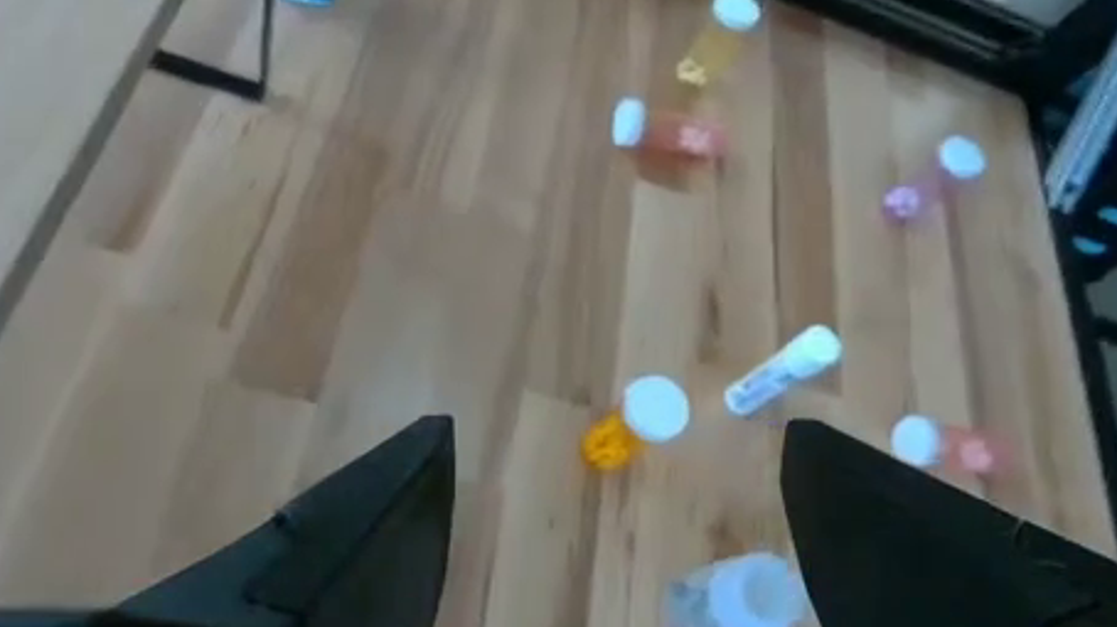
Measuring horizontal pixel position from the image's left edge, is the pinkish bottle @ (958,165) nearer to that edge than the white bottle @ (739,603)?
no

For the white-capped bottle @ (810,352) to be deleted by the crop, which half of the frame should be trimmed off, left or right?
right

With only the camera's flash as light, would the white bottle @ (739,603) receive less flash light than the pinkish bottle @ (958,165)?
no

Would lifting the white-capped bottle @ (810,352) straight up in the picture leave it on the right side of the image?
yes

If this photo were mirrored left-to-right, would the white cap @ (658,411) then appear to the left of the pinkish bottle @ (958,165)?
no

